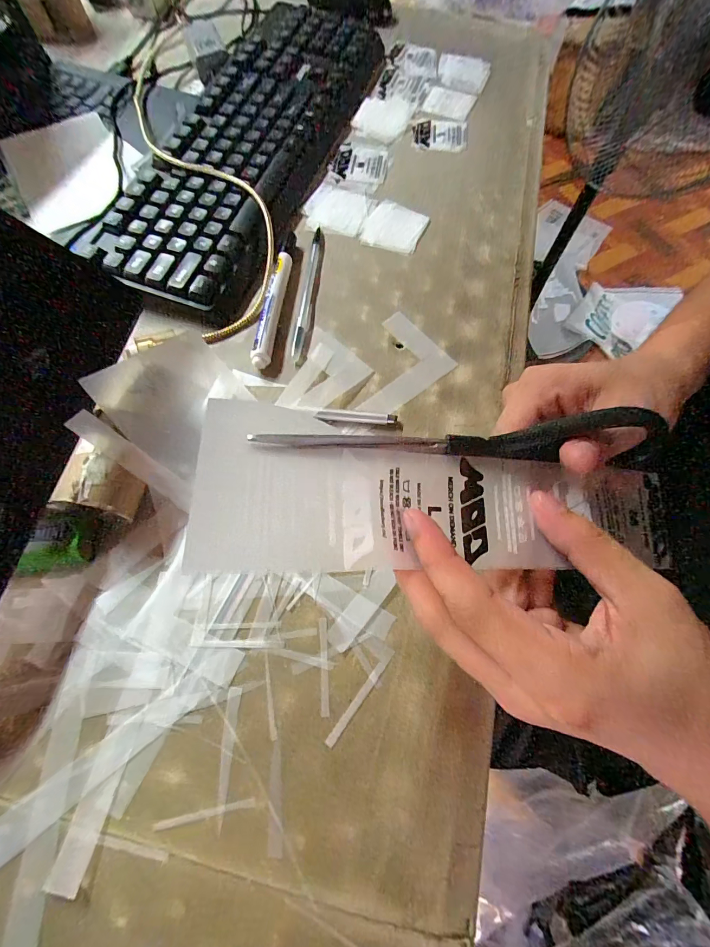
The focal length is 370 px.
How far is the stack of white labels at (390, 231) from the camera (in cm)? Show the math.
Edge pixels: (366, 218), (420, 240)
Real size across the line of sight: about 5.5 cm
Apparent size = sqrt((420 - 366)^2 + (240 - 218)^2) = 58 px
Distance from the camera = focal length * real size / apparent size = 370 * 5.5 / 58 = 35.1 cm
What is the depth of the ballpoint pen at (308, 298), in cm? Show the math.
Edge pixels: (322, 232), (295, 368)
Real size across the line of sight: about 11.8 cm
Apparent size = sqrt((322 - 295)^2 + (368 - 232)^2) = 139 px
Distance from the camera = focal length * real size / apparent size = 370 * 11.8 / 139 = 31.4 cm
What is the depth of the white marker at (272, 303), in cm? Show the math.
Edge pixels: (291, 234), (261, 373)
Real size across the line of sight: about 11.9 cm
Apparent size = sqrt((291 - 261)^2 + (373 - 234)^2) = 142 px
Distance from the camera = focal length * real size / apparent size = 370 * 11.9 / 142 = 31.0 cm
